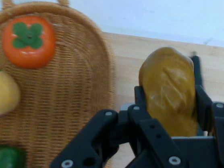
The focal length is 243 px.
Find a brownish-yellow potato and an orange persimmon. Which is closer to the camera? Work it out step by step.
Brownish-yellow potato: pixel (169, 91), depth ≈ 17.5 cm
Orange persimmon: pixel (28, 41), depth ≈ 38.9 cm
Comparison: 17.5 < 38.9
Closer to the camera: brownish-yellow potato
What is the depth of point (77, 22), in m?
0.42
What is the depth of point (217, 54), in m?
0.45
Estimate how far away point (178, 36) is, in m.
0.48
